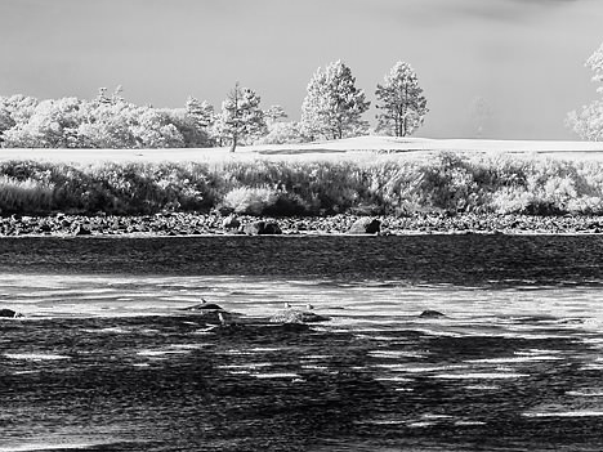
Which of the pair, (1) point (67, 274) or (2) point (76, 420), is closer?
(2) point (76, 420)

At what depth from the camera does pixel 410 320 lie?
1885 inches

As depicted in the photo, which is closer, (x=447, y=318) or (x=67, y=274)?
(x=447, y=318)

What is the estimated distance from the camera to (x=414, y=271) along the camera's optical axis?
246 feet

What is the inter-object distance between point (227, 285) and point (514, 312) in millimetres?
15836

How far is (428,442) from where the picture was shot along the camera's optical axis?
990 inches

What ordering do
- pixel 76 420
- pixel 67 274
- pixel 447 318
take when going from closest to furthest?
1. pixel 76 420
2. pixel 447 318
3. pixel 67 274

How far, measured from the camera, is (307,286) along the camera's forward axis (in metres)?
63.9

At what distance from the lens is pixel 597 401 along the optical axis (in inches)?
1176

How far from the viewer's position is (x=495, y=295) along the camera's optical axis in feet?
194

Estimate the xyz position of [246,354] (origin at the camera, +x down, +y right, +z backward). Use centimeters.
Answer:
(258, -109, -3823)

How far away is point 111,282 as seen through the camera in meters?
65.2

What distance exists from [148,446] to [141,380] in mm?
8497

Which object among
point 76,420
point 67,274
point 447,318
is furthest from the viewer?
point 67,274

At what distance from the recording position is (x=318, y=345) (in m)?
40.2

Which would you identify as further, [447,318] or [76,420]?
[447,318]

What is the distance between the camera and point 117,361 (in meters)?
36.8

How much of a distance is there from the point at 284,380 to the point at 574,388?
16.4 feet

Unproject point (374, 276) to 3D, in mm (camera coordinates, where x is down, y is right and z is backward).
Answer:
(1868, 2710, -70801)

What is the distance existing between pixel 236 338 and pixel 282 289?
64.9 ft

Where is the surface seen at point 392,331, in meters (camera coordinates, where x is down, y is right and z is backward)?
(2.44, 2.11, -44.11)

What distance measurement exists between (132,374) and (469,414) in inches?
324

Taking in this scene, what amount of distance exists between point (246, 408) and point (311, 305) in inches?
977
